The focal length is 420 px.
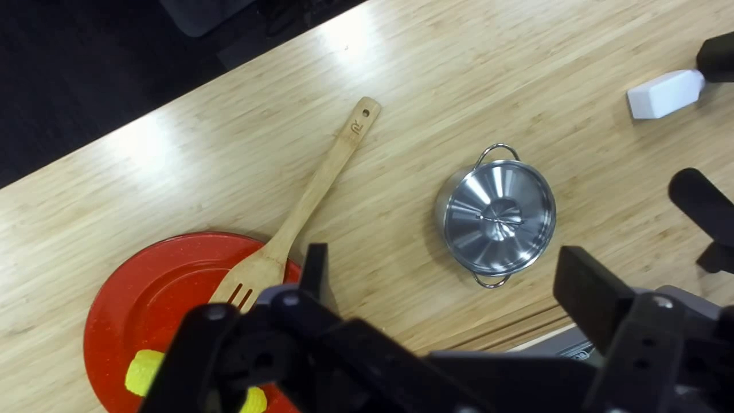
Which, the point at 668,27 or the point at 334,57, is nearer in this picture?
the point at 334,57

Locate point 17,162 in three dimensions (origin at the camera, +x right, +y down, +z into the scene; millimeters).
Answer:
(-983, -131, 1186)

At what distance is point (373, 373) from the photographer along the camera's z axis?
0.08 meters

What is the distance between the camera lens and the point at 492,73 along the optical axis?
17.87 inches

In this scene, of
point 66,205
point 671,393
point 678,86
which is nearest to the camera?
point 671,393

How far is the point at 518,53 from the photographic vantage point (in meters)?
0.45

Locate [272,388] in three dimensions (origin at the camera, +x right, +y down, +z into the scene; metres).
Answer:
(-0.107, 0.203, 0.477)

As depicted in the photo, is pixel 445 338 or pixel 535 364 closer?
pixel 535 364

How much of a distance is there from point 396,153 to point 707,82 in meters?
0.38

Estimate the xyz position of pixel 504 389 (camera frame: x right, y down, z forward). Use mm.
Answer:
(28, 37, 86)

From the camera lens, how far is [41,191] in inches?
16.32

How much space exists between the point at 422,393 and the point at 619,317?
0.267 ft

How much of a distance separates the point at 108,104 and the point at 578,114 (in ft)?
4.00

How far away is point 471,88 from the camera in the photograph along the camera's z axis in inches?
17.86

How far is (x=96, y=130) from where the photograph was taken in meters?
1.20

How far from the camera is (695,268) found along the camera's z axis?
544mm

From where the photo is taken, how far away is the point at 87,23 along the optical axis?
1.15 m

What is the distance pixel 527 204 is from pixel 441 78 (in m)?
0.16

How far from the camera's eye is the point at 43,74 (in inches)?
45.58

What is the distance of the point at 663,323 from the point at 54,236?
50.3 centimetres

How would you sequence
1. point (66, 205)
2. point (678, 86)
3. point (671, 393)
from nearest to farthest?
point (671, 393)
point (66, 205)
point (678, 86)

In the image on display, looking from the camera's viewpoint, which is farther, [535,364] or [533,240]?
[533,240]

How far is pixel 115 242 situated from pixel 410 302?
0.32m
